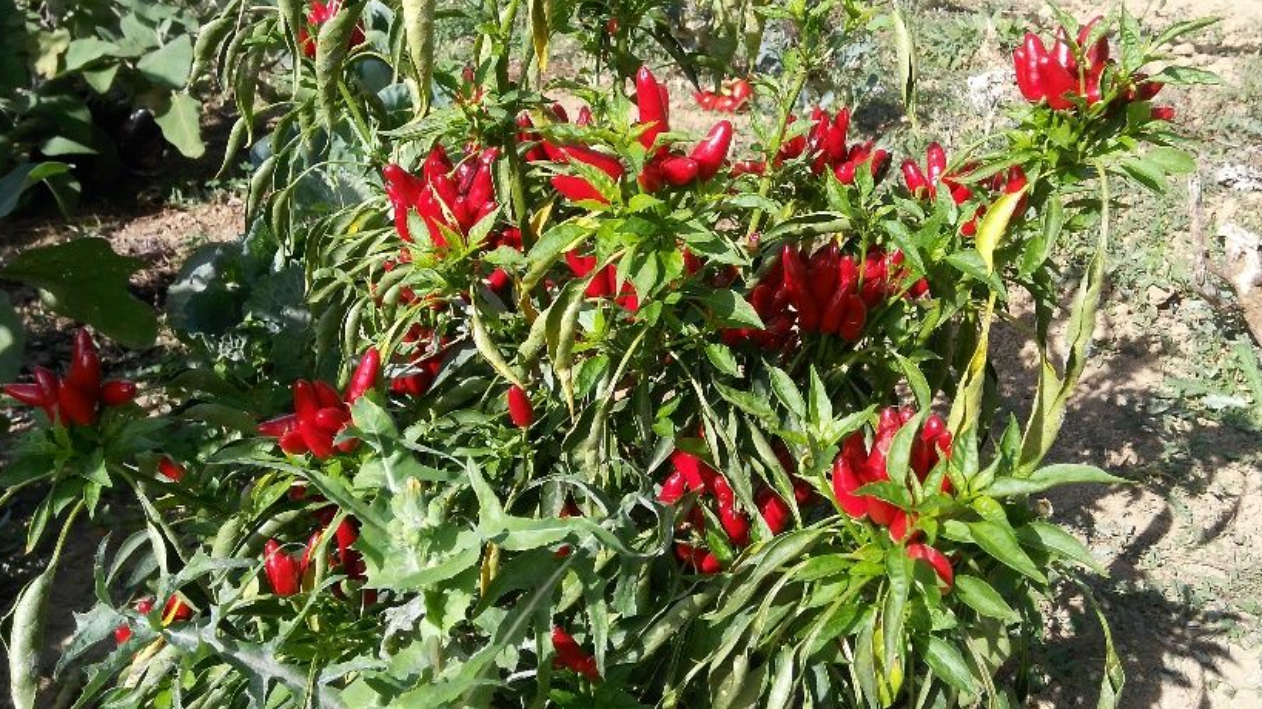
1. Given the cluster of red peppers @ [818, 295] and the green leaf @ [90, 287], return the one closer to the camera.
cluster of red peppers
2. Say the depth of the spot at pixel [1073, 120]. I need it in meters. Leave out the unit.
0.74
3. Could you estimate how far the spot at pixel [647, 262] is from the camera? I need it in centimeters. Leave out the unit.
69
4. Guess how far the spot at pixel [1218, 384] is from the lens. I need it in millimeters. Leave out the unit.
1527
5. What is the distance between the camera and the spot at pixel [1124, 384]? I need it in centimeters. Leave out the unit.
154
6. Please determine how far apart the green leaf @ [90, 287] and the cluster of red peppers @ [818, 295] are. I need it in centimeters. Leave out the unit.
61
